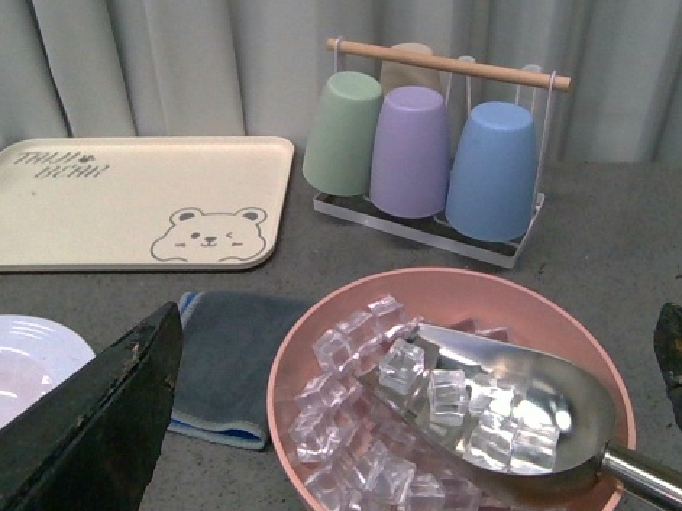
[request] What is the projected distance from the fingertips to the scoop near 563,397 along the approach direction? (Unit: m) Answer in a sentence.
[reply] Moving straight along its axis, the tool tip reaches the level of the scoop near 563,397 after 0.138 m.
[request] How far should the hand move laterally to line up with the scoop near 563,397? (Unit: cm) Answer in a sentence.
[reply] Lining my fingers up with the scoop near 563,397 takes a sideways move of 10.3 cm to the right.
